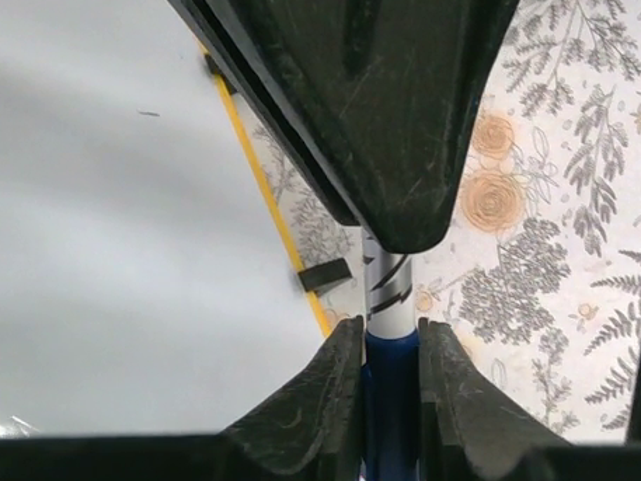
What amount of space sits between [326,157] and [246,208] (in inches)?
10.95

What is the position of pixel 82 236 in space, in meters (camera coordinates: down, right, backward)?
(-0.002, -0.123, -0.336)

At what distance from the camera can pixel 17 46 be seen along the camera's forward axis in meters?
0.372

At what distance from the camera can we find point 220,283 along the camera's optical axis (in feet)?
1.139

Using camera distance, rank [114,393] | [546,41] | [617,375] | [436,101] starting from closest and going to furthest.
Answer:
[436,101] < [114,393] < [617,375] < [546,41]

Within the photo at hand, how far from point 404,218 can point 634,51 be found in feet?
1.137

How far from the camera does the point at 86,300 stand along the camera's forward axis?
0.328 m

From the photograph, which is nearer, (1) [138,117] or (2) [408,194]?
(2) [408,194]

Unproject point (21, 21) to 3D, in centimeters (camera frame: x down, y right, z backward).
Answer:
(-12.6, -17.0, -37.9)

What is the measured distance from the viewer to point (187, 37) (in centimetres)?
38.0

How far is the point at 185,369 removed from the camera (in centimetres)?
32.3

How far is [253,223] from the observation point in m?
0.368

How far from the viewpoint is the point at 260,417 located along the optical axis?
0.088 meters

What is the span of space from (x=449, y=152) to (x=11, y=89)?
0.332 metres

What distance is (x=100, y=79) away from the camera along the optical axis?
0.353m

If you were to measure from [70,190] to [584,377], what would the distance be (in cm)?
31.6

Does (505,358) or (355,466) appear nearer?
(355,466)

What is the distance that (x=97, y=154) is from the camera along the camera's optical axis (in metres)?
0.345

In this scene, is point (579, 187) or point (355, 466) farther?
point (579, 187)

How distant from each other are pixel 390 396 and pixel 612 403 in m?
0.295

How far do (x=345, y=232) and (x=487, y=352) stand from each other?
0.389 ft

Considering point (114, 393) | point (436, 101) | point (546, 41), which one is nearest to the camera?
point (436, 101)

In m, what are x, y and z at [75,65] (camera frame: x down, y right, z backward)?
(-0.096, -0.133, -0.357)
